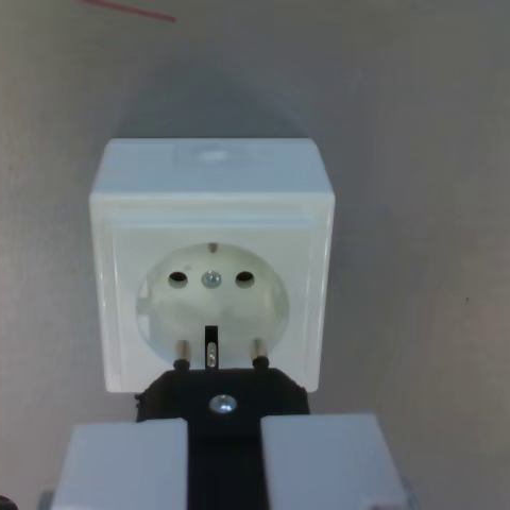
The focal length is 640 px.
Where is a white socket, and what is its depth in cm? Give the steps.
Location: (228, 215)
Edges: (96, 265), (327, 265)
Apparent size = 327 - 96 = 231 px
Actual size ≈ 5.9 cm
Depth = focal length * actual size / apparent size = 640 * 5.9 / 231 = 16.3 cm
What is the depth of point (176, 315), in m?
0.19
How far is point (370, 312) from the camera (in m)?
0.23
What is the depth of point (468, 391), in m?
0.24
